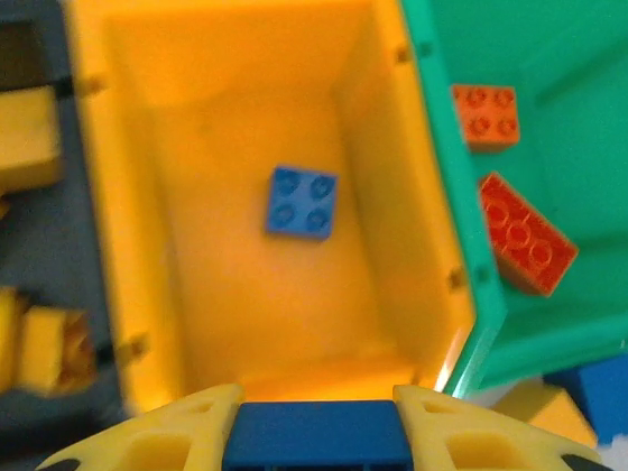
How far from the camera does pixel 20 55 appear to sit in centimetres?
16.4

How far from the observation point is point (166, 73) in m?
0.19

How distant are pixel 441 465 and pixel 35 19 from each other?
0.574 ft

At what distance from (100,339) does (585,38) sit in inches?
10.10

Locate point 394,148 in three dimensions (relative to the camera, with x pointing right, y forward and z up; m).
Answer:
(0.032, 0.179, 0.035)

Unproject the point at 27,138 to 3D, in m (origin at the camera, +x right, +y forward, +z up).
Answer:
(-0.120, 0.183, 0.040)

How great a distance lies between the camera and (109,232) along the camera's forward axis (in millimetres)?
141

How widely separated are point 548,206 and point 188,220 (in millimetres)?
205

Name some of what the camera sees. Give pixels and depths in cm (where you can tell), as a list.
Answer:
- black bin (68, 265)
- yellow bin (382, 187): 19.7 cm
- blue brick (319, 467): 7.2 cm
- green bin (624, 255): 22.1 cm

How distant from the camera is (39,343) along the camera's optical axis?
0.18 m

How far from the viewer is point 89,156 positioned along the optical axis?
144 mm

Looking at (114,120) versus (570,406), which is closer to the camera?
(114,120)

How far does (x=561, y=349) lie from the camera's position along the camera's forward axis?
206 mm

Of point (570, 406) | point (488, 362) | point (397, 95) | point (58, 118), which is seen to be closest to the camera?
point (58, 118)

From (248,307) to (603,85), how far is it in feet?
0.68

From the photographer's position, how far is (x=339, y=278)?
0.23 meters

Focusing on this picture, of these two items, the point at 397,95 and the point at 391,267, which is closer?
the point at 397,95

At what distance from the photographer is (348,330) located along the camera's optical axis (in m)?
0.23
